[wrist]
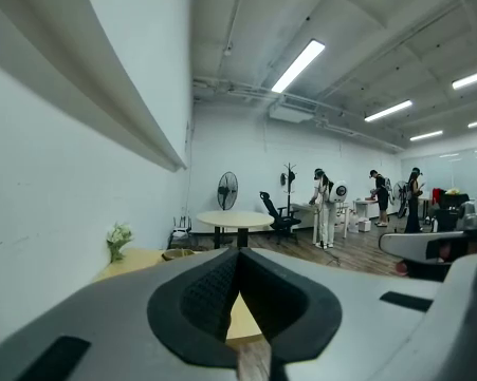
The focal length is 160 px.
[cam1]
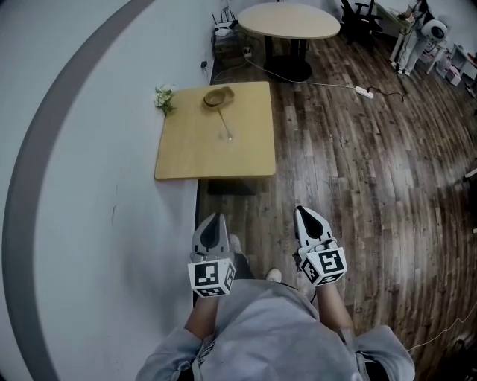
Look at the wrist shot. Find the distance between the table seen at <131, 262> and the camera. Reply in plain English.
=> The photo places the table seen at <131, 262> at a depth of 2.3 feet.
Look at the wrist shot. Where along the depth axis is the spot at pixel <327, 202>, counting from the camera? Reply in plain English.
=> The z-distance from the camera to the spot at pixel <327, 202> is 9.4 feet.
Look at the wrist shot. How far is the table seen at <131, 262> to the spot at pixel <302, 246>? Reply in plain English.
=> Straight-line distance, the table seen at <131, 262> to the spot at pixel <302, 246>: 10.0 feet.
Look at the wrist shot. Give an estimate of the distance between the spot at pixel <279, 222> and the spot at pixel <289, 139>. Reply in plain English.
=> The estimated distance from the spot at pixel <289, 139> to the spot at pixel <279, 222> is 7.1 feet.
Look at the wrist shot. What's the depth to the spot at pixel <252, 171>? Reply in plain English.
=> Looking through the camera, the spot at pixel <252, 171> is about 12.2 feet away.
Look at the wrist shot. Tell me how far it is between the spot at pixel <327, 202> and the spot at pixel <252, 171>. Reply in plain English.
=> The segment joining the spot at pixel <327, 202> and the spot at pixel <252, 171> has a length of 5.8 feet.
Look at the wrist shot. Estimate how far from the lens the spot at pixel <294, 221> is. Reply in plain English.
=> The distance between the lens and the spot at pixel <294, 221> is 10.4 feet.
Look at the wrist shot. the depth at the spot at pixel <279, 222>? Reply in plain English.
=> The spot at pixel <279, 222> has a depth from the camera of 10.5 feet.
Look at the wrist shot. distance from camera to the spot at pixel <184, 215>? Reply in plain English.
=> The z-distance from the camera to the spot at pixel <184, 215> is 10.7 feet.
